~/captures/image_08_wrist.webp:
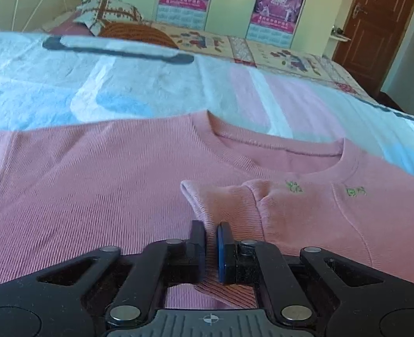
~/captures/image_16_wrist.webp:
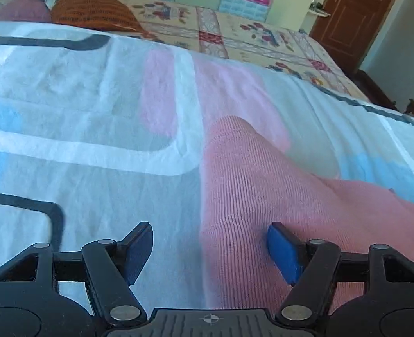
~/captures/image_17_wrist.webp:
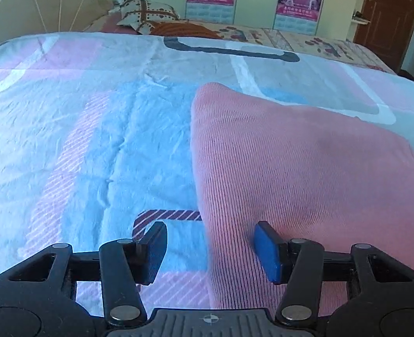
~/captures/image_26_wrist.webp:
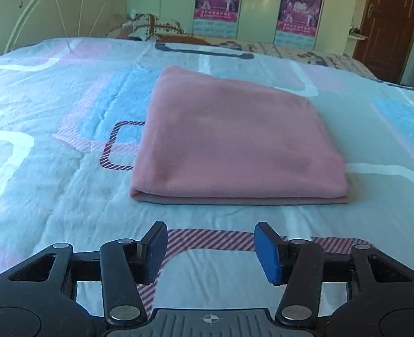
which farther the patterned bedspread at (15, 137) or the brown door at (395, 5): The brown door
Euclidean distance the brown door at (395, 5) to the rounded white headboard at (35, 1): 3.46 m
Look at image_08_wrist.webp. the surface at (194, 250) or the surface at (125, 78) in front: The surface at (194, 250)
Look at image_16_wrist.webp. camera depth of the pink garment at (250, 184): 0.16 m
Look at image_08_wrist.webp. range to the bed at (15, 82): 0.28 m
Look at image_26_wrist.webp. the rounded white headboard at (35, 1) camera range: 0.86 m
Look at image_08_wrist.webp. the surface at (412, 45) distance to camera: 2.52 m
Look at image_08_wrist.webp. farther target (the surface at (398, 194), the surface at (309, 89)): The surface at (309, 89)
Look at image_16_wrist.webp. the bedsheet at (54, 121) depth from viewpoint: 0.21 m
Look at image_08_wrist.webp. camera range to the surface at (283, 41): 2.21 m
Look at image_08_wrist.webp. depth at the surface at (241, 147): 0.28 m
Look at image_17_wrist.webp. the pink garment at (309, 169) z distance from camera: 0.19 m
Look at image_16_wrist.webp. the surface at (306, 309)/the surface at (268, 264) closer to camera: The surface at (306, 309)
